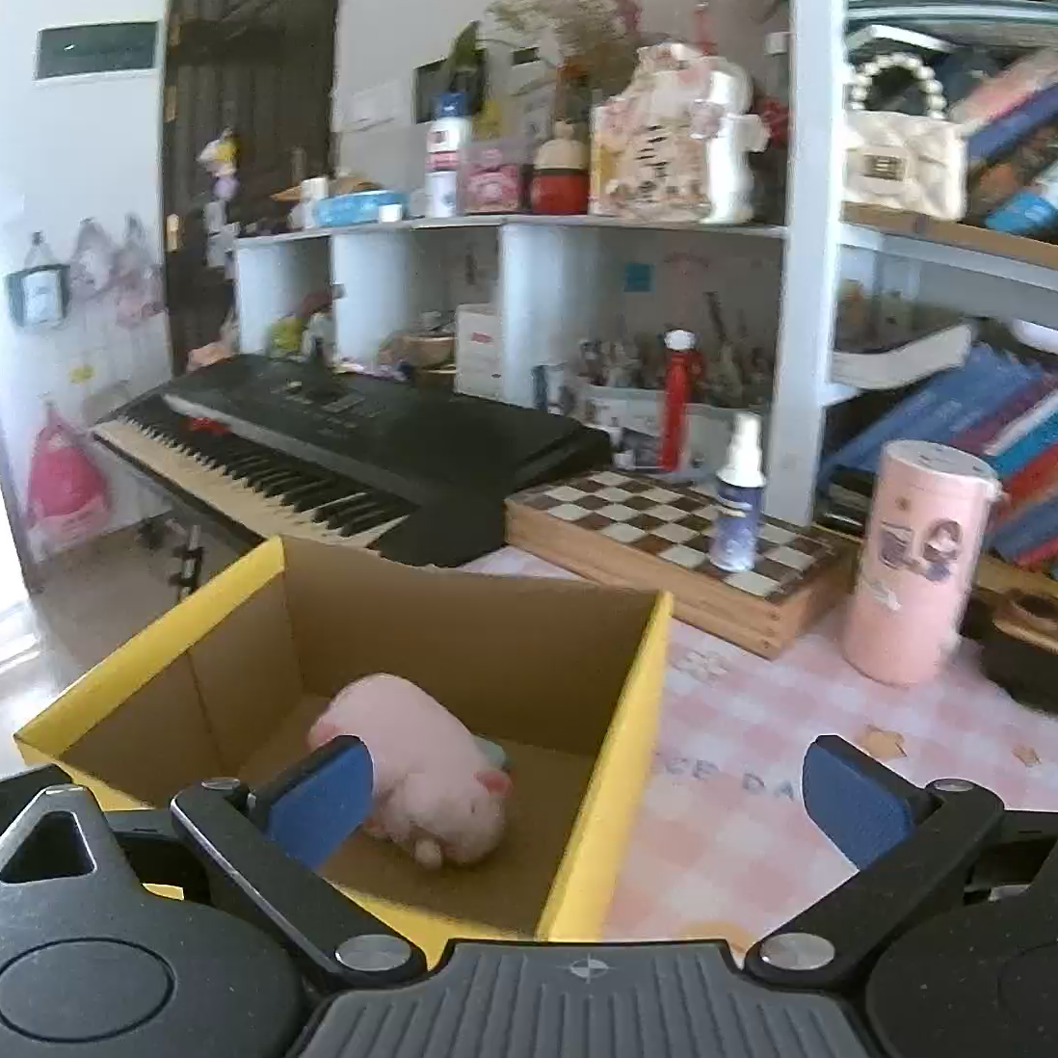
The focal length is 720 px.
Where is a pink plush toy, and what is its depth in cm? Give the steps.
Position in the image: (441, 795)
Edges: (339, 693), (483, 856)
Size in the image = √((483 − 339)² + (856 − 693)²) = 217 px
True size ≈ 10.2 cm
Depth = focal length × true size / size in the image = 720 × 10.2 / 217 = 33.8 cm
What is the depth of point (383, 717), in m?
0.323
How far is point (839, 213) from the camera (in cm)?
50.6
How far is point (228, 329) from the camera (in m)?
1.714
